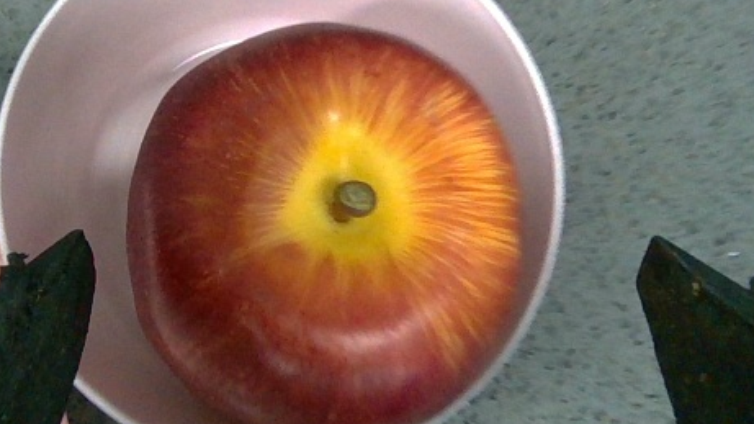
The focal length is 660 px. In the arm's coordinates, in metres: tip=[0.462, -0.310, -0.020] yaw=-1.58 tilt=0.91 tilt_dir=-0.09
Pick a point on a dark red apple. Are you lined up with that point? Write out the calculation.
Dark red apple: at (326, 228)
Spot straight below the gripper: (365, 258)
Error right in the picture ≈ -0.006 m
Error up in the picture ≈ 0.005 m
Picture right, in the arm's axes = (cos(yaw), sin(yaw)) = (cos(-1.58), sin(-1.58)) = (-0.009, -1.000)
Picture up, in the arm's axes = (-sin(yaw), cos(yaw)) = (1.000, -0.009)
Move = error right × picture right + error up × picture up = -0.006 × (-0.009, -1.000) + 0.005 × (1.000, -0.009) = (0.005, 0.006) m
Goal = tip + move = (0.462, -0.310) + (0.005, 0.006) = (0.467, -0.304) m
Distance to move = √(0.005² + 0.006²) = 0.008 m
Lined up (within 0.02 m)? 0.008 < 0.02, so yes
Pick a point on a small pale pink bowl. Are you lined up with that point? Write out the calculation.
Small pale pink bowl: at (103, 63)
Spot straight below the gripper: (365, 258)
Error right in the picture ≈ -0.051 m
Error up in the picture ≈ 0.050 m
Picture right, in the arm's axes = (cos(yaw), sin(yaw)) = (cos(-1.58), sin(-1.58)) = (-0.009, -1.000)
Picture up, in the arm's axes = (-sin(yaw), cos(yaw)) = (1.000, -0.009)
Move = error right × picture right + error up × picture up = -0.051 × (-0.009, -1.000) + 0.050 × (1.000, -0.009) = (0.050, 0.051) m
Goal = tip + move = (0.462, -0.310) + (0.050, 0.051) = (0.512, -0.259) m
Distance to move = √(0.050² + 0.051²) = 0.071 m
Lined up (within 0.02 m)? 0.071 ≥ 0.02, so no
